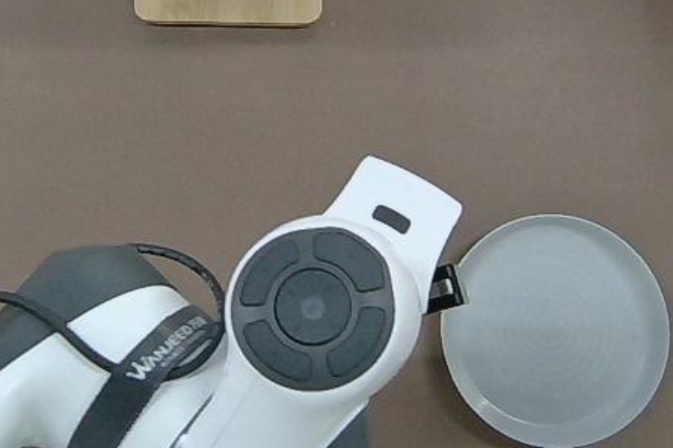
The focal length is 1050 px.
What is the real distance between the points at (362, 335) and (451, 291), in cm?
24.9
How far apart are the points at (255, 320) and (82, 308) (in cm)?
9.4
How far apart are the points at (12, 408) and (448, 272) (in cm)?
30.7
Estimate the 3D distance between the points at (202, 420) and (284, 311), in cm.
6.4
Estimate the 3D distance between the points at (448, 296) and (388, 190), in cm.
11.4
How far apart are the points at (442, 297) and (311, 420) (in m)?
0.249
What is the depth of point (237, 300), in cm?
43.4
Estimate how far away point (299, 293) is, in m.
0.431
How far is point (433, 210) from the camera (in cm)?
58.0
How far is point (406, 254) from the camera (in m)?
0.569
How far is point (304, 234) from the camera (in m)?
0.442
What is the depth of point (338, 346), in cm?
42.4
